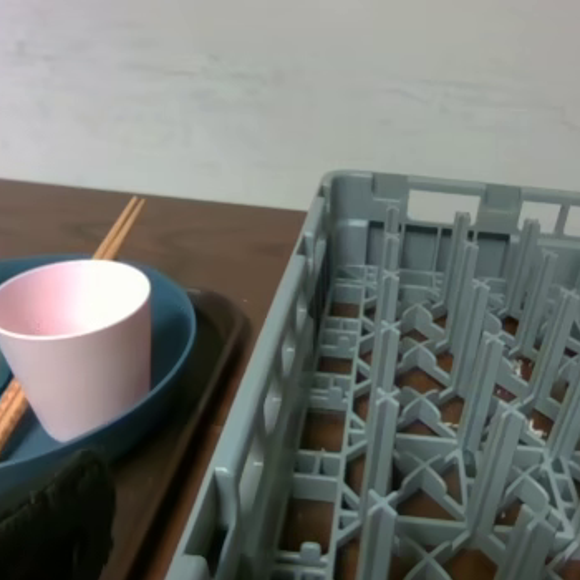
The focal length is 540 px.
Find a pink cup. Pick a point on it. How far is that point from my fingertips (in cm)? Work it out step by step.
Where the fingertips would meet: pixel (366, 493), depth ≈ 9.5 cm
Pink cup: pixel (68, 314), depth ≈ 30.6 cm
Forward = object depth - fingertip depth = 30.6 - 9.5 = 21.1 cm
Right of the fingertips ≈ -17.1 cm
Down from the fingertips ≈ -2.4 cm
Straight-line distance = √(forward² + right² + down²) = √(21.1² + (-17.1)² + (-2.4)²) = 27.3 cm
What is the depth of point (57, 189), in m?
0.618
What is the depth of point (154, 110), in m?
0.579
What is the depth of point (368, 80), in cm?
54.6
